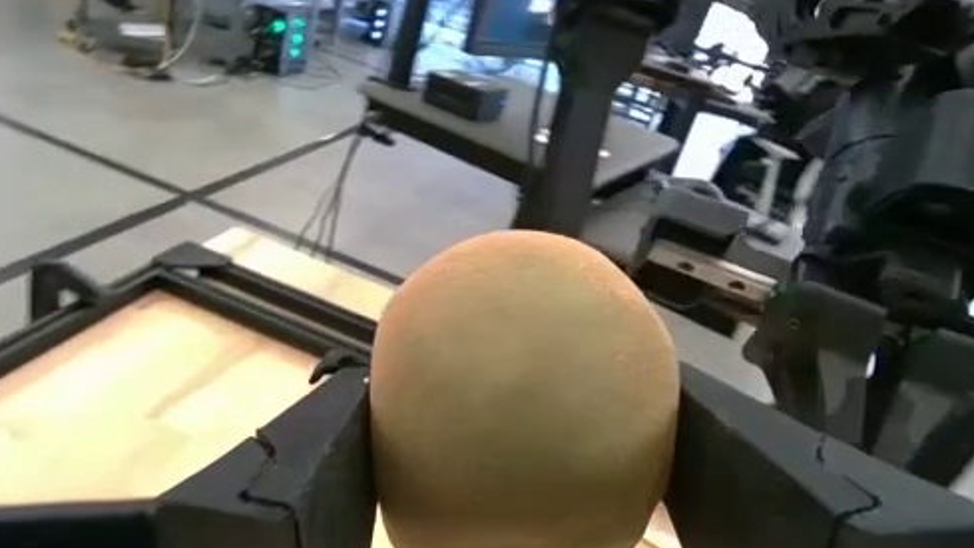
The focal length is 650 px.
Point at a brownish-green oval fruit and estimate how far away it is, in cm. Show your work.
Pixel: (524, 387)
Edges: (373, 415), (676, 415)
Apparent span = 676 - 373 = 303 px
True span: about 3.9 cm
Distance = focal length * true span / apparent span = 650 * 3.9 / 303 = 8.4 cm
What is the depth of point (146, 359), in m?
0.580
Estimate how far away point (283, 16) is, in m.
4.791
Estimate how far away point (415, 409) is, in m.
0.080
